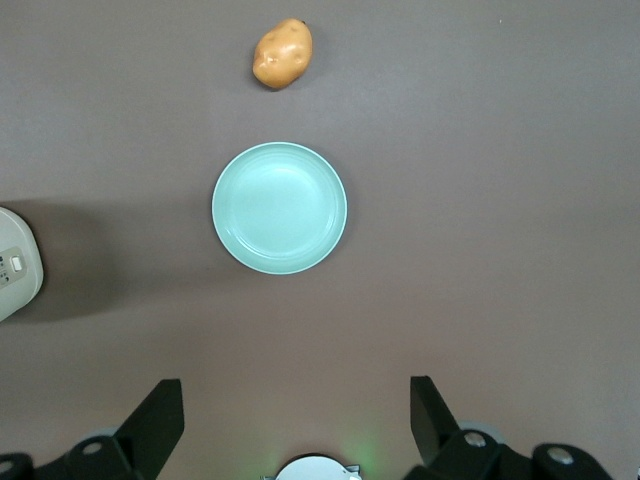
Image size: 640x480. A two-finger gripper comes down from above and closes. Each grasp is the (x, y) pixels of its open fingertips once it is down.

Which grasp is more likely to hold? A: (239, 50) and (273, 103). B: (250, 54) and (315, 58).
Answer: B

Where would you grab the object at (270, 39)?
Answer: [[263, 28], [303, 83]]

